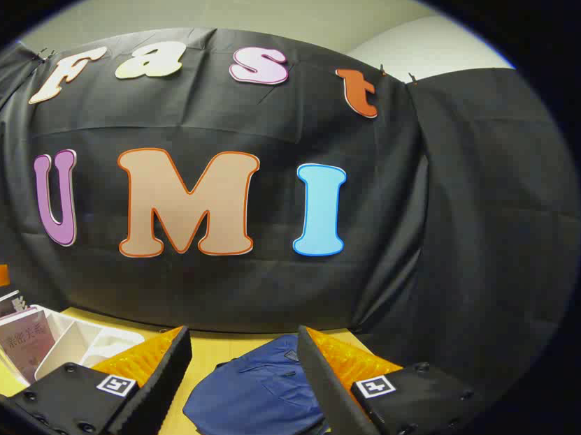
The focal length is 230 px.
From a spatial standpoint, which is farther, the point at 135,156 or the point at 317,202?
the point at 317,202

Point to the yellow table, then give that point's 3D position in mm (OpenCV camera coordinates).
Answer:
[215, 350], at (-207, 449, 529)

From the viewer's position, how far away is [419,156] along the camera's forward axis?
724mm

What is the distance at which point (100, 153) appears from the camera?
0.415 m

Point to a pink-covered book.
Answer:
(26, 336)

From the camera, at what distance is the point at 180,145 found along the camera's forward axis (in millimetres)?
501

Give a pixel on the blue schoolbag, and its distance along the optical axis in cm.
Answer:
(257,399), 29.8 cm

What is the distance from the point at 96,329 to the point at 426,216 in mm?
1042

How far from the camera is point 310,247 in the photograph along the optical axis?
64.9 cm

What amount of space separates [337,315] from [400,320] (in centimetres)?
29.3

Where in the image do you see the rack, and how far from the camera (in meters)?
(82, 346), 0.240 meters

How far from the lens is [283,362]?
0.421m

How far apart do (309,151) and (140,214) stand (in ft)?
1.634

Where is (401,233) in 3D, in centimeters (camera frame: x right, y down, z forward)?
(39.5, 5.5, 72.0)

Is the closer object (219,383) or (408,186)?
(219,383)

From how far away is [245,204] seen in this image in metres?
0.575

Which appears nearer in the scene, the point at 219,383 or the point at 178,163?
the point at 219,383

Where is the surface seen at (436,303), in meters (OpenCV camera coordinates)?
(0.557, 0.331, 0.637)

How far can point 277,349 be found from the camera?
473 millimetres

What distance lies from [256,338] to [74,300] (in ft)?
2.188

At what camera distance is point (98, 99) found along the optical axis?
1.253 feet
